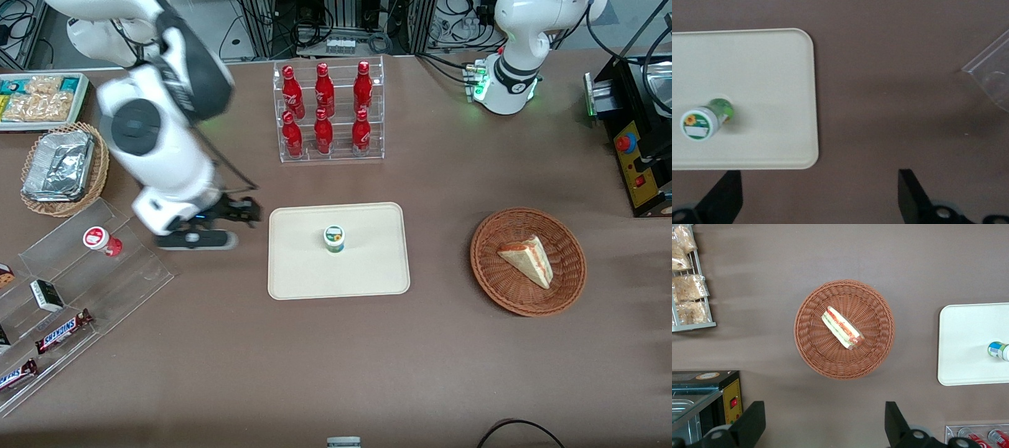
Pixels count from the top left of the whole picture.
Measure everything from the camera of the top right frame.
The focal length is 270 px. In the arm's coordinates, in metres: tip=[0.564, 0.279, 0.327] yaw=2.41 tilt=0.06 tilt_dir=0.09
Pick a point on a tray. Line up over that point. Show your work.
Tray: at (780, 72)
Spot straight below the gripper: (840, 77)
Error right in the picture: about -0.109 m
Error up in the picture: about 0.011 m
Picture right, in the arm's axes = (cos(yaw), sin(yaw)) = (cos(2.41), sin(2.41)) = (-0.744, 0.668)
Picture up, in the arm's axes = (-sin(yaw), cos(yaw)) = (-0.668, -0.744)
Move = error right * picture right + error up * picture up = -0.109 * (-0.744, 0.668) + 0.011 * (-0.668, -0.744) = (0.074, -0.081) m
New position = tip + move = (0.564, 0.279) + (0.074, -0.081) = (0.638, 0.198) m
Distance to move = sqrt(0.074^2 + (-0.081)^2) = 0.110 m
Lined up to begin with (within 0.02 m)? 0.110 >= 0.02, so no
